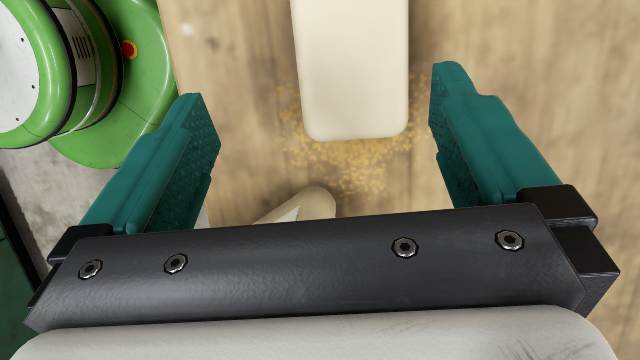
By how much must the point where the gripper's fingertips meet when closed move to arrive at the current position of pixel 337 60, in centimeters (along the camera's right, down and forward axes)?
(1.2, -4.4, 6.8)

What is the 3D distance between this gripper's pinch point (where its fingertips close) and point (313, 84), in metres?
0.08

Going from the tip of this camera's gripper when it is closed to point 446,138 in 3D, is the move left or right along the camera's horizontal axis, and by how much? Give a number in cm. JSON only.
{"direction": "right", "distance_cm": 4.7}

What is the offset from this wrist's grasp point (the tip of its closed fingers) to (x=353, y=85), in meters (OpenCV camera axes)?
(0.023, -0.029, 0.073)

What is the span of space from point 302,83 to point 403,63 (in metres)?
0.07

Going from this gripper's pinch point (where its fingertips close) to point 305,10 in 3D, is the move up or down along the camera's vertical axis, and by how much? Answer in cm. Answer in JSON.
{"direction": "up", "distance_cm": 7.1}

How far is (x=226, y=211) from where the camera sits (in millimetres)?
324

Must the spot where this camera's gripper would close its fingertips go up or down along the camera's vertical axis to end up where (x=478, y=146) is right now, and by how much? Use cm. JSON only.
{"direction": "down", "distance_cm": 2.2}

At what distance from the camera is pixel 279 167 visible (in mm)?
304

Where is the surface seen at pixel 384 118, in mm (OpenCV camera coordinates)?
(43, -41, 230)

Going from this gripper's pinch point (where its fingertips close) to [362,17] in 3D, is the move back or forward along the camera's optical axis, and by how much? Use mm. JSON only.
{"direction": "forward", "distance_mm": 58}

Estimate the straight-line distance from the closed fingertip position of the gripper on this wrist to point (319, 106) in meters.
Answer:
0.08

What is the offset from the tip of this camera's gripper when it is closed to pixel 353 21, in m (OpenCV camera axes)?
(0.021, -0.064, 0.059)

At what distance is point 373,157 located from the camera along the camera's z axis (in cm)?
29.4

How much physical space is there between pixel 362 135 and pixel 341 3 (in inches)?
3.23

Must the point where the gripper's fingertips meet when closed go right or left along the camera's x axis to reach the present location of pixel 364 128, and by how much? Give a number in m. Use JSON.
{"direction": "right", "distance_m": 0.031}

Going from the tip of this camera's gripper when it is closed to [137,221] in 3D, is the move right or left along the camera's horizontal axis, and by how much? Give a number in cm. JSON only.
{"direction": "left", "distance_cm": 4.8}

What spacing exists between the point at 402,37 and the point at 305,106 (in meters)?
0.07

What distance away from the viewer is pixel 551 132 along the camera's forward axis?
276 mm

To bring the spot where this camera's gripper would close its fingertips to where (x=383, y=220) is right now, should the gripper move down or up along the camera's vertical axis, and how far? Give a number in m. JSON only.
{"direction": "down", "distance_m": 0.039}
